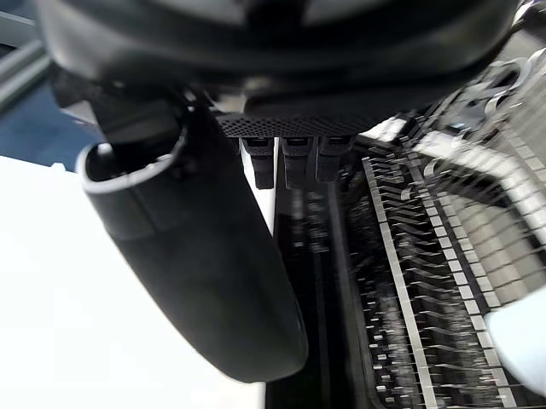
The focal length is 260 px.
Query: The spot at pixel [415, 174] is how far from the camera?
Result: 53.7 centimetres
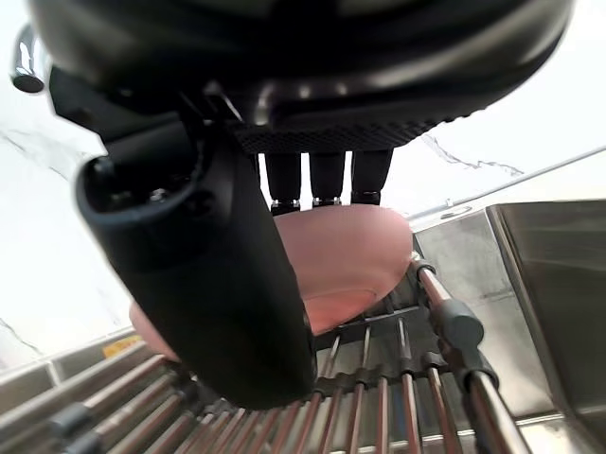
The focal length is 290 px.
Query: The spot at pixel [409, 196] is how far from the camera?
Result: 40.1 centimetres
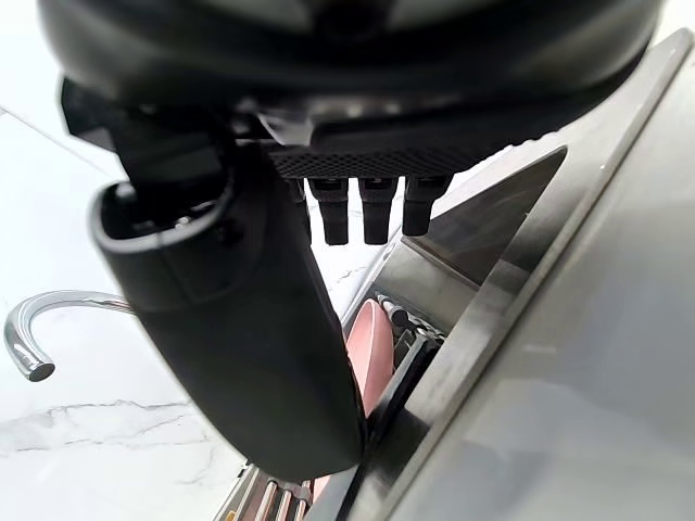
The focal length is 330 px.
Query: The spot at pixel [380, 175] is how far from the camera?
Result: 8.3 centimetres
